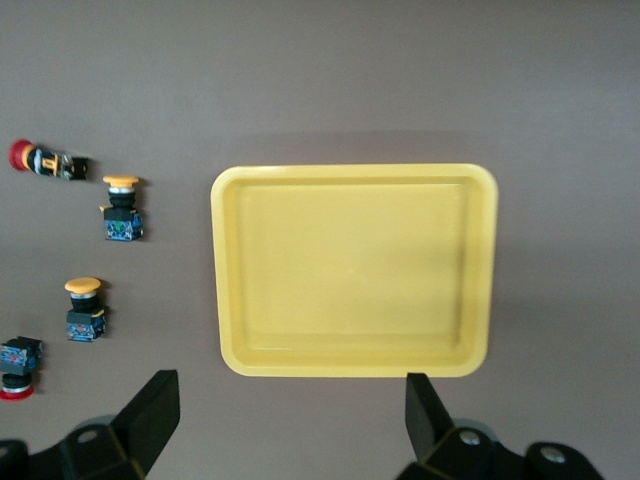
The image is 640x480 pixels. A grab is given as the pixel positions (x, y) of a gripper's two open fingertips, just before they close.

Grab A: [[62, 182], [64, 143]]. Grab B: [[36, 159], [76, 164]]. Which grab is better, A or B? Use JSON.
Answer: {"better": "A", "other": "too_narrow"}

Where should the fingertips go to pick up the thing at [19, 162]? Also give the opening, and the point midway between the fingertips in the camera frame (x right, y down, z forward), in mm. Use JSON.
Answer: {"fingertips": [[55, 181], [58, 141]], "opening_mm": 50, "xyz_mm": [-329, -98, 474]}

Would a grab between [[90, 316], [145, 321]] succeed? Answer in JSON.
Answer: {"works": false, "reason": "finger_hits_object"}

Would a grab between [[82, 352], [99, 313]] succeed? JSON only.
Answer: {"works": false, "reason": "finger_hits_object"}

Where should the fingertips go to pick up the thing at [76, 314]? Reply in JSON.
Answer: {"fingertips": [[63, 307], [117, 307]]}

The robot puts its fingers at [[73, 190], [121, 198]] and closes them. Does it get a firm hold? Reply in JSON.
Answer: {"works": false, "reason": "finger_hits_object"}

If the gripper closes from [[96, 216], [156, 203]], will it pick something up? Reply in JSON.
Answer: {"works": true}

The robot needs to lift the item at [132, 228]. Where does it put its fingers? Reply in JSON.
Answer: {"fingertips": [[101, 205], [149, 209]]}

